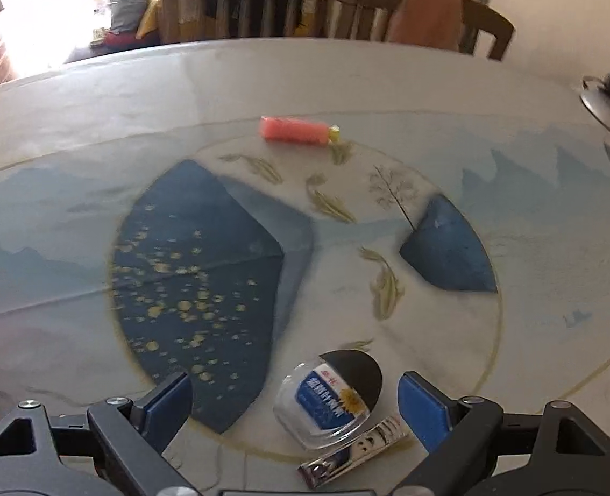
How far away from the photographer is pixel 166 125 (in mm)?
300

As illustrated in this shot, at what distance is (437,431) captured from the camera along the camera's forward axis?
10.6cm

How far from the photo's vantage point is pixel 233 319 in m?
0.200

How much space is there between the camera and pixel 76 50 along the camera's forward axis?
2028 mm

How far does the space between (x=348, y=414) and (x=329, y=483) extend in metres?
0.033

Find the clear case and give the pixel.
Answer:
[327,403]

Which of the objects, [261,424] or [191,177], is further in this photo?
[191,177]

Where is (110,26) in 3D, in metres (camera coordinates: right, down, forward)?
(-1.070, -1.274, 1.832)

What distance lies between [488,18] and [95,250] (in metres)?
1.050

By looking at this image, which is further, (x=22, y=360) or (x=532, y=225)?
(x=532, y=225)

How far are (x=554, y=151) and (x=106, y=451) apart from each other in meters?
0.489

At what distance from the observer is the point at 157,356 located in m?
0.180

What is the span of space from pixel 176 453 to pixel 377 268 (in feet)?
0.492

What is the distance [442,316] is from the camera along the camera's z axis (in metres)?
0.221

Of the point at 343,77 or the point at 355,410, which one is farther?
the point at 343,77

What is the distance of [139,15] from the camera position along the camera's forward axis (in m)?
1.793

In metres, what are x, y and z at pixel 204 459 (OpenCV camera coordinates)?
(-0.043, 0.090, 0.152)

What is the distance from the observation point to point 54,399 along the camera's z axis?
0.154m
